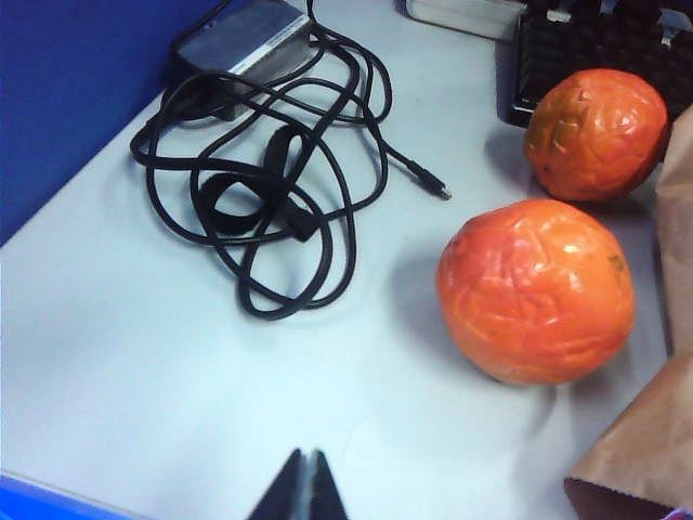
Q: If the photo were rotated 180 degrees, which side would the bag @ <639, 455> end up on, left or right?
A: left
Q: Is the left half of the image free of the part of the dark keyboard @ <575, 43>?
A: yes
